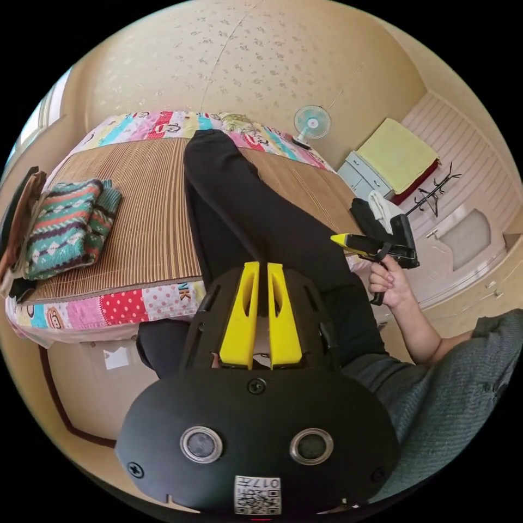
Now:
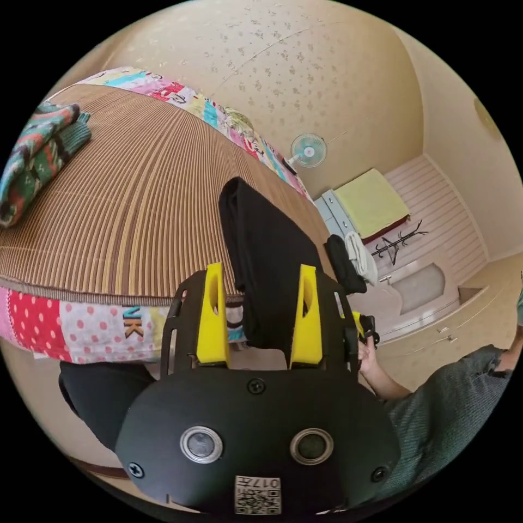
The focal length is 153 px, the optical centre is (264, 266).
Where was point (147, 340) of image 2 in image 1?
[193, 300]
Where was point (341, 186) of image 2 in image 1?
[361, 144]
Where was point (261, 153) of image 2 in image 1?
[266, 142]
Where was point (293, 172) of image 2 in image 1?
[306, 148]
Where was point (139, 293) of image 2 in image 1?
[186, 275]
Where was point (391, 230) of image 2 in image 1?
[425, 179]
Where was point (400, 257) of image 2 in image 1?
[441, 207]
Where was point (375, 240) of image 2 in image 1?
[412, 193]
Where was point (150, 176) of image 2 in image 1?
[176, 206]
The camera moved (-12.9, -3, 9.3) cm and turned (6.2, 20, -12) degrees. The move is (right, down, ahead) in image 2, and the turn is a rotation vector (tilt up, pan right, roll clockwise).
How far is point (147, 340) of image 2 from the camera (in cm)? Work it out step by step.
Match in image 1: (193, 300)
Lens distortion: too large to triangulate
Estimated depth ≈ 14.8 cm
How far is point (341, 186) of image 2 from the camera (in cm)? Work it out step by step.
Match in image 1: (361, 144)
Lens distortion: too large to triangulate
Estimated depth ≈ 224.8 cm
